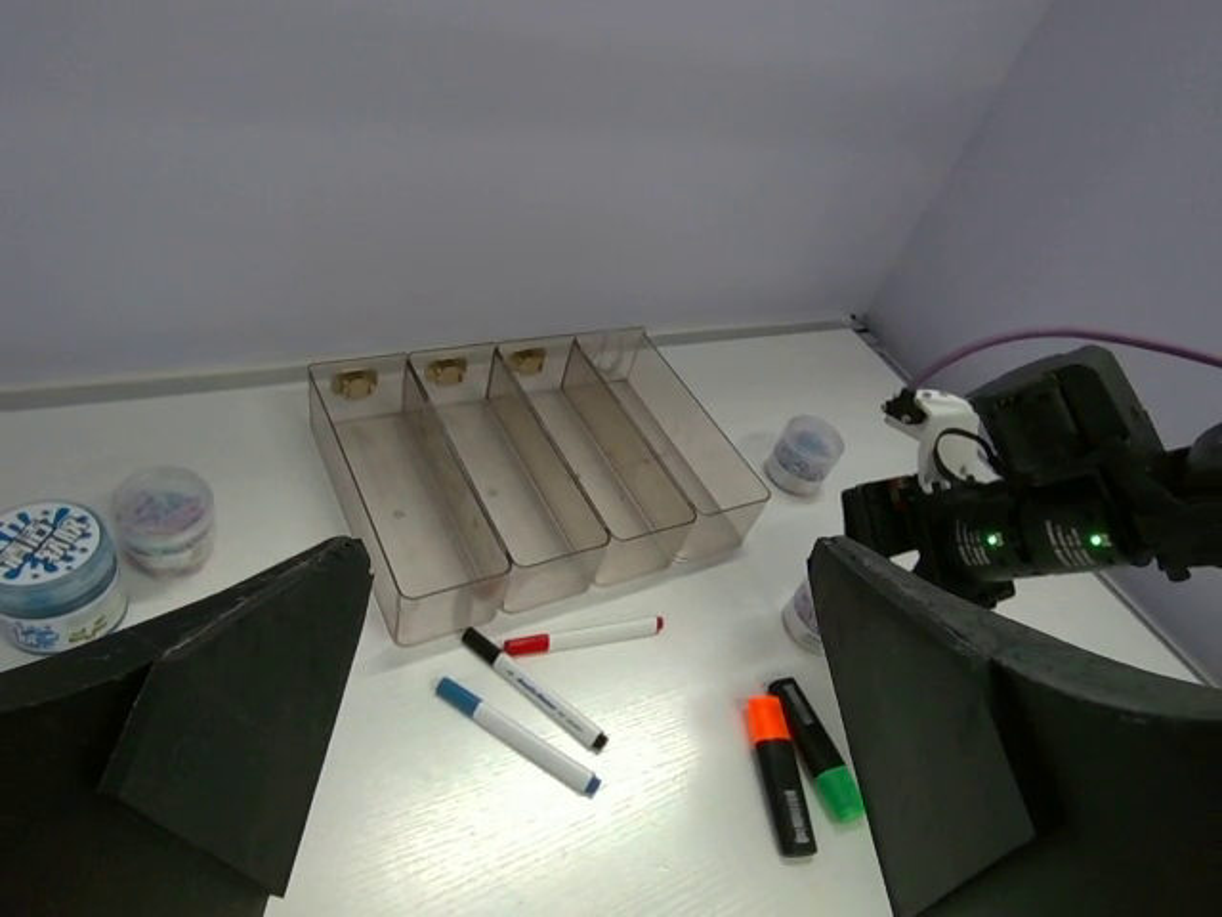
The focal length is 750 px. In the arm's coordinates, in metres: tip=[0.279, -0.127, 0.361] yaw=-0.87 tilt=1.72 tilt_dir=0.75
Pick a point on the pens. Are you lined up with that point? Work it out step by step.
Pens: at (592, 736)
Where the gripper would land if lowered vertically: below the image
Error right in the image ≈ 0.076 m
Error up in the image ≈ 0.144 m
Image right, in the arm's axes = (cos(yaw), sin(yaw)) = (cos(-0.87), sin(-0.87)) = (0.645, -0.764)
Image up, in the arm's axes = (-sin(yaw), cos(yaw)) = (0.764, 0.645)
Move = error right × image right + error up × image up = 0.076 × (0.645, -0.764) + 0.144 × (0.764, 0.645) = (0.159, 0.035) m
Target = tip + move = (0.279, -0.127) + (0.159, 0.035) = (0.438, -0.092) m
Distance to move = √(0.159² + 0.035²) = 0.163 m
Lined up (within 0.02 m)? 0.163 ≥ 0.02, so no
